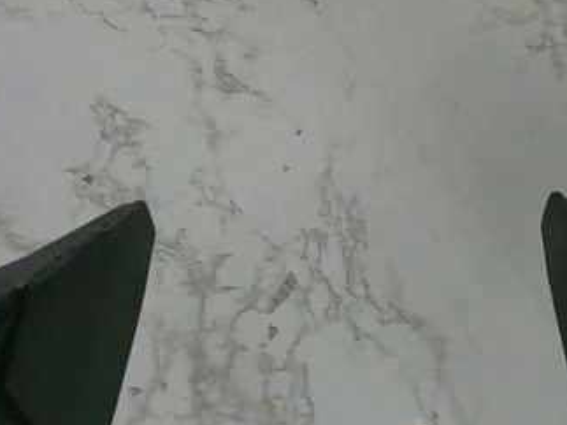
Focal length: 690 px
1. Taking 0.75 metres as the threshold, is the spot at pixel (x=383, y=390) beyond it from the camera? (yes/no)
No.
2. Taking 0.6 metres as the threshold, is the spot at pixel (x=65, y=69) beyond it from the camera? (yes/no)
No.
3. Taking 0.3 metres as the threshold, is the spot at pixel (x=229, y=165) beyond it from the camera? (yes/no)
Yes.
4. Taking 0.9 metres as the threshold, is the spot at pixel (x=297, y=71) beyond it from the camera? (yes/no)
No.
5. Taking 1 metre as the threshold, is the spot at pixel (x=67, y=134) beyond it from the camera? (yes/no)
No.
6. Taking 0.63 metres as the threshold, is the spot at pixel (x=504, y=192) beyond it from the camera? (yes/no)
No.
